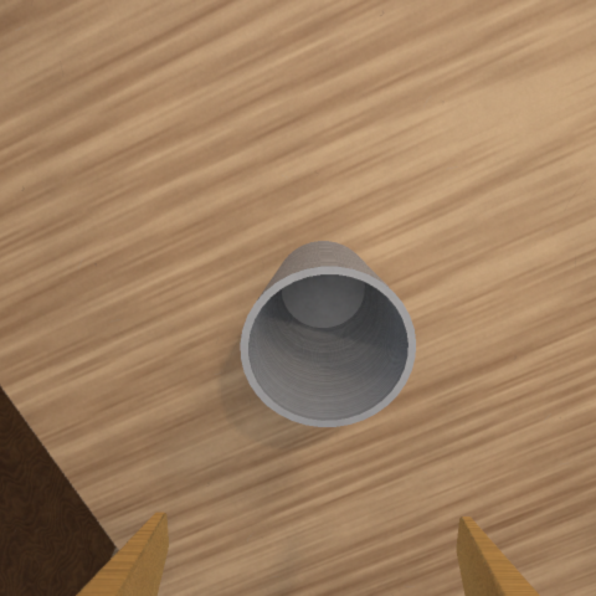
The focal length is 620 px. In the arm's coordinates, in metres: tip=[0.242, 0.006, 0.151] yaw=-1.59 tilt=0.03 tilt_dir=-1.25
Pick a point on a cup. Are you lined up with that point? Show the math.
Cup: at (327, 339)
Going straight down, the gripper lands at: (308, 283)
Gap right in the picture: about 0.009 m
Gap up in the picture: about -0.025 m
Picture right, in the arm's axes = (cos(yaw), sin(yaw)) = (cos(-1.59), sin(-1.59)) = (-0.019, -1.000)
Picture up, in the arm's axes = (-sin(yaw), cos(yaw)) = (1.000, -0.019)
Move = gap right * picture right + gap up * picture up = 0.009 * (-0.019, -1.000) + (-0.025) * (1.000, -0.019) = (-0.025, -0.009) m
Goal = tip + move = (0.242, 0.006) + (-0.025, -0.009) = (0.217, -0.003) m
Length of the move = sqrt((-0.025)^2 + (-0.009)^2) = 0.027 m
Lined up (within 0.02 m)? 0.027 >= 0.02, so no
